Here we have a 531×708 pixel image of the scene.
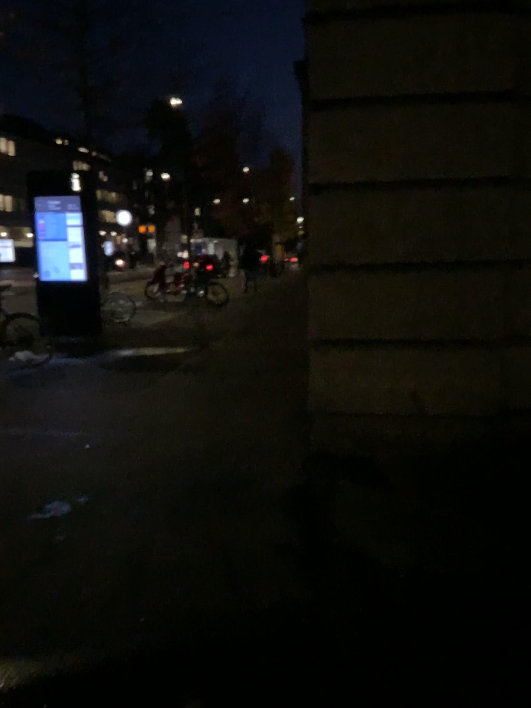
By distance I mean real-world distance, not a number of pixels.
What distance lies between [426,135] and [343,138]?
0.51m

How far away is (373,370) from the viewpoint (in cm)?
398

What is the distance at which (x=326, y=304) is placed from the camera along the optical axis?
391 cm

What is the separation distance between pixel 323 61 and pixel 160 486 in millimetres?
2789

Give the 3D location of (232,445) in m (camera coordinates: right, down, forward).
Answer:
(-0.23, 0.72, 4.33)

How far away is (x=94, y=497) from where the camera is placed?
3.37 m

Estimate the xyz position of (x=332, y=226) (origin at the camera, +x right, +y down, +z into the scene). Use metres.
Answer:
(0.44, -0.77, 3.84)

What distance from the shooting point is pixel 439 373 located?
3926mm

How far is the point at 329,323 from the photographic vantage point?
3.94 meters

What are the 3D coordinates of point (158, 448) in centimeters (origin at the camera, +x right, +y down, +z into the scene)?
(-76, 73, 423)

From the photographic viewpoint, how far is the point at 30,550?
2.76 meters

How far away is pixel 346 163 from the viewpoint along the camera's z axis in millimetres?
3785

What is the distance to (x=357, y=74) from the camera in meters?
3.66

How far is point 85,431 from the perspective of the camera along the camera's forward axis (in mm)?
4602
